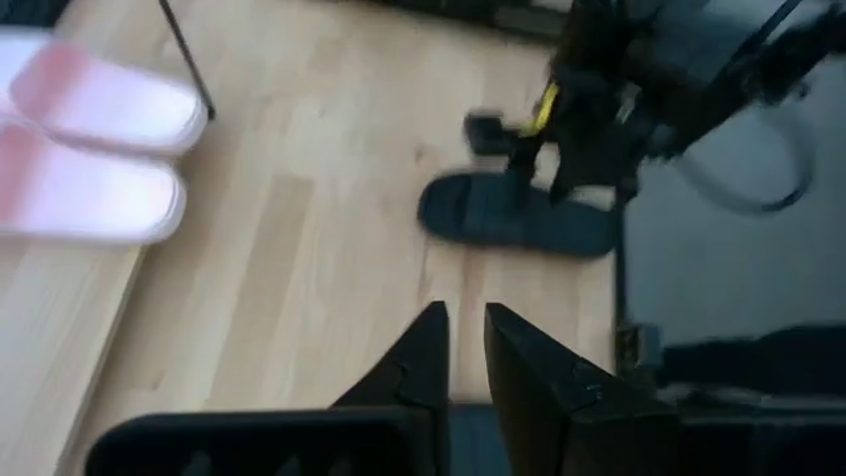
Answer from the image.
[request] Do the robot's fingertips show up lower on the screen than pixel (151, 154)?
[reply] Yes.
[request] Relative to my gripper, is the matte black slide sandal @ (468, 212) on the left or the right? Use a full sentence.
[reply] To reach the matte black slide sandal @ (468, 212), the hand has to go right.
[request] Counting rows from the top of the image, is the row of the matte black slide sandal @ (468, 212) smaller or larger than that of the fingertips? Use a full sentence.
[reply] The row number is smaller for the matte black slide sandal @ (468, 212).
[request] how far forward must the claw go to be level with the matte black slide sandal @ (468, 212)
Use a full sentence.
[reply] To be level with the matte black slide sandal @ (468, 212), the gripper must still advance 353 millimeters.
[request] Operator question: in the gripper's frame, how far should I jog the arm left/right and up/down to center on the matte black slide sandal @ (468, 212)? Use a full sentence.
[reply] In the gripper's own frame, pointing the fingers straight at the matte black slide sandal @ (468, 212) calls for a shift of 34 millimeters right and 73 millimeters down.
